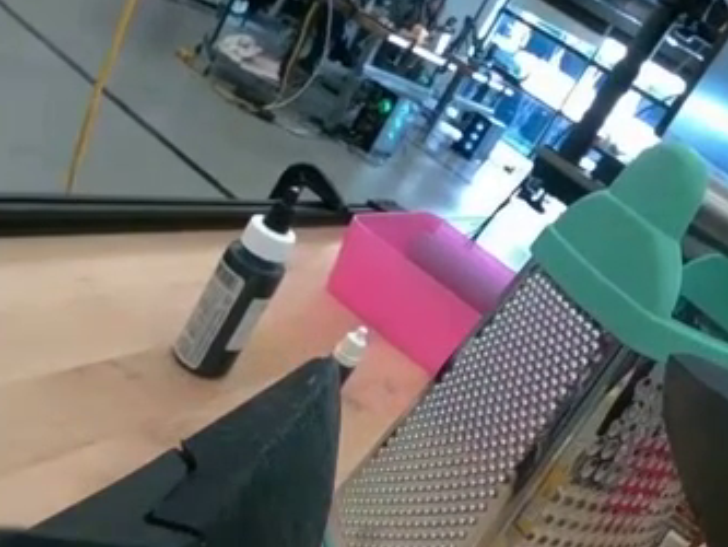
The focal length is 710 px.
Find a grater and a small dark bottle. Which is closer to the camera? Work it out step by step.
Grater: at (506, 504), depth ~ 27.2 cm
Small dark bottle: at (235, 300), depth ~ 38.6 cm
Compare the depths: 27.2 < 38.6
Closer to the camera: grater
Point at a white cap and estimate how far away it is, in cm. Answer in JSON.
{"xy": [355, 348], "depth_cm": 46.1}
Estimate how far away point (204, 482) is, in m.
0.067
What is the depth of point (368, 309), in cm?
58.1
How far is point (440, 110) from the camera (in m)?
4.811
